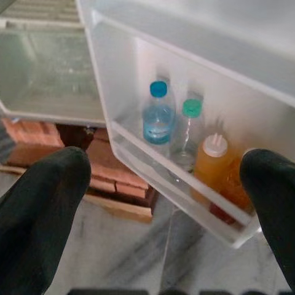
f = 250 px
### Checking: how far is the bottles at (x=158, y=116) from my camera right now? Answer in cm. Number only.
46.9

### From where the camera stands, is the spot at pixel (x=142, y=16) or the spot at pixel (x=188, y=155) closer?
spot at pixel (x=142, y=16)

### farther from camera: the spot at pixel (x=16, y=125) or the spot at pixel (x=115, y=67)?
spot at pixel (x=16, y=125)

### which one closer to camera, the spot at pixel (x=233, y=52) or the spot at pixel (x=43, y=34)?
spot at pixel (x=233, y=52)

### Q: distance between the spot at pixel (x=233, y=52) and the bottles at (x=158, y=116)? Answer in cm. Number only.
21.0

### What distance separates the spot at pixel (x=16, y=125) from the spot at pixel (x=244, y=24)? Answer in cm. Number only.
80.6

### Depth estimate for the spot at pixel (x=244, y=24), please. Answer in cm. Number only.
29.0

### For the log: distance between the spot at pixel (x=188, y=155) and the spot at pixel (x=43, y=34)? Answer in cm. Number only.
47.6

